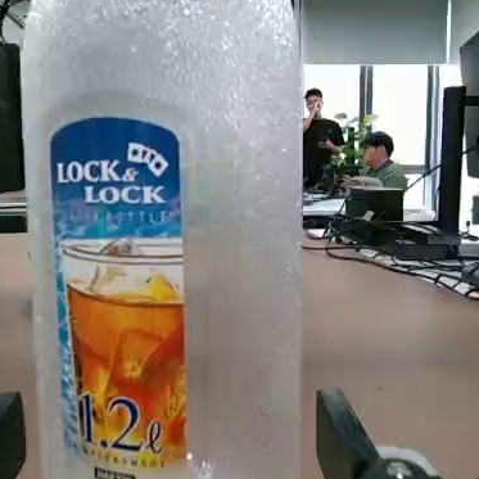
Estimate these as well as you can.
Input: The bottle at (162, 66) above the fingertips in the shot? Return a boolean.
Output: True
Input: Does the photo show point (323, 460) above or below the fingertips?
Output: Below
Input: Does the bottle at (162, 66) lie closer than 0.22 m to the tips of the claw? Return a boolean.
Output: True
